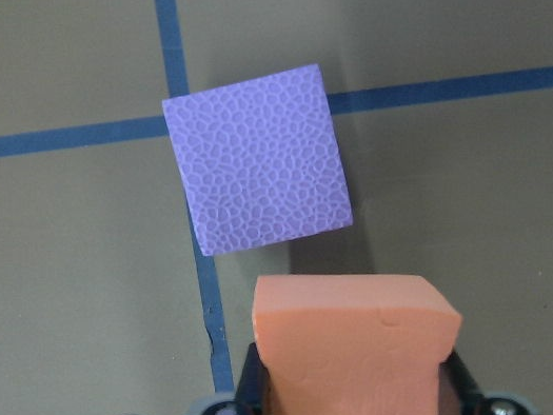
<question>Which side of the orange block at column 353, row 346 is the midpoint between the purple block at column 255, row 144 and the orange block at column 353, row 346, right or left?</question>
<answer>Left</answer>
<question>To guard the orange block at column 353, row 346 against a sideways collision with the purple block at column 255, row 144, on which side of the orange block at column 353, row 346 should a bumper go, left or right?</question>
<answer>Left</answer>
